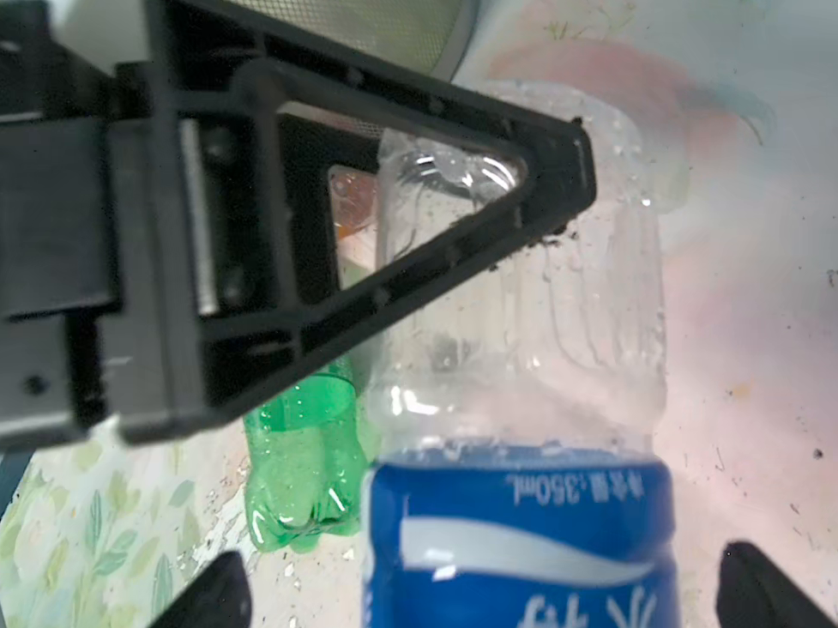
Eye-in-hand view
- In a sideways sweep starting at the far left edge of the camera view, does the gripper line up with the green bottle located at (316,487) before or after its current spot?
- before
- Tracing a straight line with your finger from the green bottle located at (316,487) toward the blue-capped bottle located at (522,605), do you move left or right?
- right
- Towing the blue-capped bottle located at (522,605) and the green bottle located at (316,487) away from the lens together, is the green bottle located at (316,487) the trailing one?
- no
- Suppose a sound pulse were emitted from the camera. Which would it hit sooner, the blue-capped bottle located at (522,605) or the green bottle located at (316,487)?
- the blue-capped bottle
